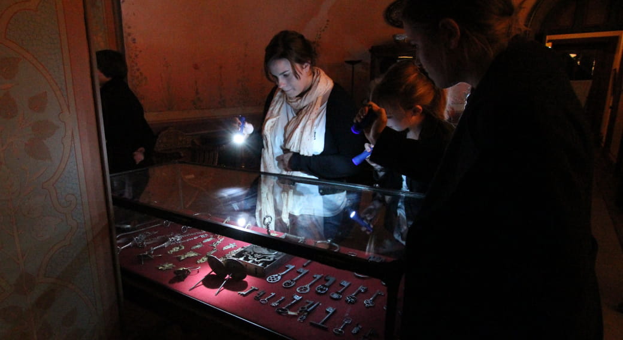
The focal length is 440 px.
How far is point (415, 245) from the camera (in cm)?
122.9
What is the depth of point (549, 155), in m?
1.03
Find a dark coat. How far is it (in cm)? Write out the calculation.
Position in the image: (510, 215)
Endpoints: (487, 337), (537, 43)
Apparent size = √((537 − 487)² + (337 − 43)²) = 298 px
Real size ≈ 74.7 cm
Depth = focal length × real size / apparent size = 440 × 74.7 / 298 = 110.3 cm
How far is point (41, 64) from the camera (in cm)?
157.6
